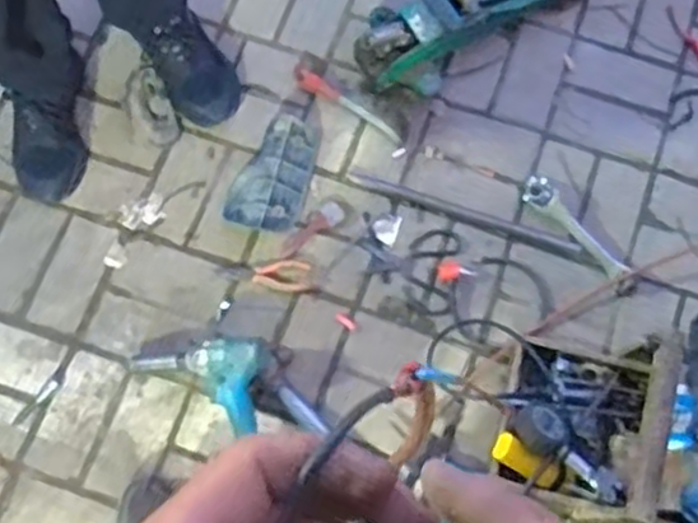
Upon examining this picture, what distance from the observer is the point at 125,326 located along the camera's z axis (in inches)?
52.49

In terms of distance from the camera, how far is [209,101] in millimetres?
1375

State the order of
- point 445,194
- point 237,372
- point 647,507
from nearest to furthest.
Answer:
point 647,507, point 237,372, point 445,194

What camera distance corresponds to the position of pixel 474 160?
54.07 inches

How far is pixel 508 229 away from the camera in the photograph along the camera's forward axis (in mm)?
1334

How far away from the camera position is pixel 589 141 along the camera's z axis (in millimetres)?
1360

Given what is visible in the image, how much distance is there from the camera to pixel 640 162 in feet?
4.45

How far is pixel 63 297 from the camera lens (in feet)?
4.41

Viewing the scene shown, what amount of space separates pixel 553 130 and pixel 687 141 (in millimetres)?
225

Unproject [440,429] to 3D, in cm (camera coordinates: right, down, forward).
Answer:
(13.8, 25.4, 127.0)

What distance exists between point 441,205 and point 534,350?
287 millimetres

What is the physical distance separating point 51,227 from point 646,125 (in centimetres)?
98.1

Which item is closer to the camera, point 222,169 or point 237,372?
point 237,372

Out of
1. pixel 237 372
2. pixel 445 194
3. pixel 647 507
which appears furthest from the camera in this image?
pixel 445 194

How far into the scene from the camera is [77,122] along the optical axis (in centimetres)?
137.2

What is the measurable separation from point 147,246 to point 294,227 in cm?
23.8

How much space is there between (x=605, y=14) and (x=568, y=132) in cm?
24.0

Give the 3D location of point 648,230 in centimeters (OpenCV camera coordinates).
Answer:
(48.5, -4.9, 132.8)

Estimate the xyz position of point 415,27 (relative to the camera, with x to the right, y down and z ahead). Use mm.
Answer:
(106, -371, 1316)

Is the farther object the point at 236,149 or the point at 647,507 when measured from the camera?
the point at 236,149

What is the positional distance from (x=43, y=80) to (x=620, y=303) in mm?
960

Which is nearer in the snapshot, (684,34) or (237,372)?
(237,372)

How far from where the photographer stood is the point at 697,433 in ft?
3.59
